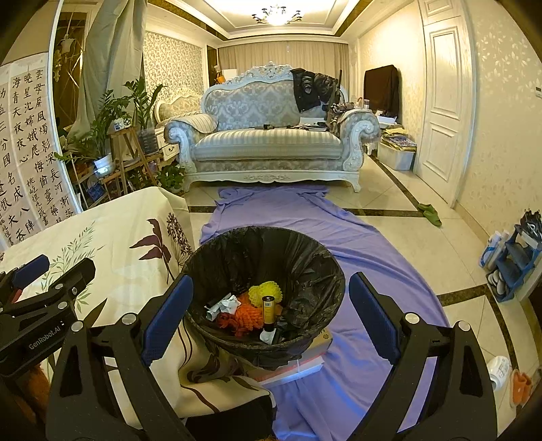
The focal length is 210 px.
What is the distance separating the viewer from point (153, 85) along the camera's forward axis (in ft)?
8.095

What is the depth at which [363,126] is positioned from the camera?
147.4cm

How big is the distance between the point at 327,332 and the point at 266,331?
236mm

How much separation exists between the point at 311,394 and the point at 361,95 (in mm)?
4932

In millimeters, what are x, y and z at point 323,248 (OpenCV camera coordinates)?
(96, 54, 378)

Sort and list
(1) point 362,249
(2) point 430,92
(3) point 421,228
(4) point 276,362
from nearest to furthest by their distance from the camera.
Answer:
(4) point 276,362 → (1) point 362,249 → (3) point 421,228 → (2) point 430,92

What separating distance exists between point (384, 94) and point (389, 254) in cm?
282.9

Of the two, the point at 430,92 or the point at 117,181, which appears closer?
the point at 117,181

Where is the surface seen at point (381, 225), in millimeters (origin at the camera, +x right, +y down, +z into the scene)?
(781, 42, 1336)

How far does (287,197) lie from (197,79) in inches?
159.53

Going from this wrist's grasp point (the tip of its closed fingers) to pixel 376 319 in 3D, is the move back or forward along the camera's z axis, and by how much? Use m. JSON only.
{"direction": "back", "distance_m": 0.050}

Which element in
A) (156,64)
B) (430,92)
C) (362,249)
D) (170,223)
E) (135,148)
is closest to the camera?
(170,223)

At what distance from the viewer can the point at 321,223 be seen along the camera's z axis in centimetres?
137.7

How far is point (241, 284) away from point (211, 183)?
5.606ft

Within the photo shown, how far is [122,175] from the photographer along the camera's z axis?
1.205 metres

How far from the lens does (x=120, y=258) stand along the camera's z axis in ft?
0.867

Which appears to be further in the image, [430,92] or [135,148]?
[430,92]

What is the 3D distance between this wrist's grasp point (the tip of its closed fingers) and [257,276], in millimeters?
353

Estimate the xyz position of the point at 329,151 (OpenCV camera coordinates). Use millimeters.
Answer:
(465, -549, 1587)

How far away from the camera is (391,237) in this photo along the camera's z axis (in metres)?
1.216

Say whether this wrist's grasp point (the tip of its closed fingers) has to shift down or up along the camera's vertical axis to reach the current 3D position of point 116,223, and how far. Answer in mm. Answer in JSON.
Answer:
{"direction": "up", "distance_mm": 28}

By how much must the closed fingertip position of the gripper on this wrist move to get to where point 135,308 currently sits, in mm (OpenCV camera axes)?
(-164, 71, 66)

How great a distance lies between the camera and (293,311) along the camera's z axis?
1.000 ft

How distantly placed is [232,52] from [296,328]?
256.57 inches

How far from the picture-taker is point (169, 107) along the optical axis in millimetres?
2786

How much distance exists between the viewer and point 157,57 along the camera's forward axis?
2.277 meters
